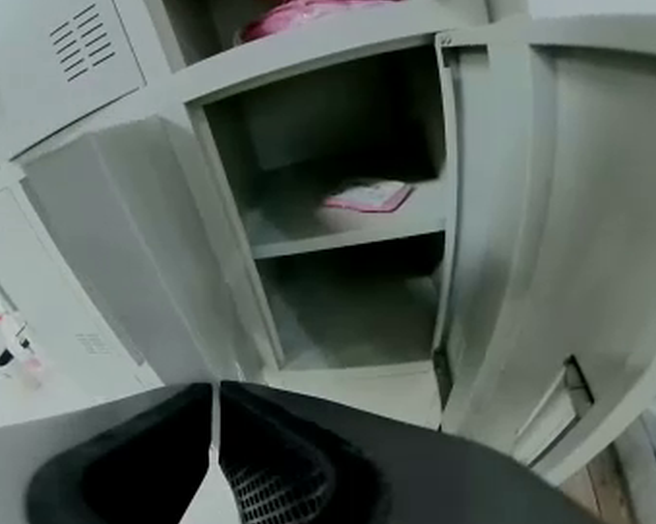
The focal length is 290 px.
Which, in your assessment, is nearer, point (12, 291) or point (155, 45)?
point (155, 45)

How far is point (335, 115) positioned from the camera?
0.611 meters

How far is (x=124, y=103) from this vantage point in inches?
8.02

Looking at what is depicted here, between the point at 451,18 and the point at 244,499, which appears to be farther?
the point at 451,18

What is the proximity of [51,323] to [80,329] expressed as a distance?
0.255 ft

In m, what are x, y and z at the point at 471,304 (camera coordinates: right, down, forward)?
(0.174, 0.051, 0.364)

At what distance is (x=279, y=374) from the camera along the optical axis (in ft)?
1.535

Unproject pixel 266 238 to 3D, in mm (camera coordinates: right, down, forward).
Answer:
(-87, -33, 413)

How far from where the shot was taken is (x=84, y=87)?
18.2cm

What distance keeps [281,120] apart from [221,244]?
415mm

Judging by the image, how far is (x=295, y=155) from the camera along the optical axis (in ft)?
2.145

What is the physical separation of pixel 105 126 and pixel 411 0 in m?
0.302

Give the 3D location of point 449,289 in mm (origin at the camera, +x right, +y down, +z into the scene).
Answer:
(160, 36, 399)

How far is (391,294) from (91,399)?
78.1 cm

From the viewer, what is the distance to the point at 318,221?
1.412 ft

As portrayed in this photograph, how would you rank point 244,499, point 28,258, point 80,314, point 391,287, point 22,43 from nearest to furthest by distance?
point 244,499
point 22,43
point 28,258
point 80,314
point 391,287

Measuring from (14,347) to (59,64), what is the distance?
1.350 metres

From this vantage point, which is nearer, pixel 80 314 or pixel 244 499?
pixel 244 499

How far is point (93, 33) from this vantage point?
157mm

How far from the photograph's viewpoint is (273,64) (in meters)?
0.207

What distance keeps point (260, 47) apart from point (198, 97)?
0.230ft

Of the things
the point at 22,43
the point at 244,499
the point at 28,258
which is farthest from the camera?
the point at 28,258

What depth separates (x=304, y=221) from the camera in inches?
17.21
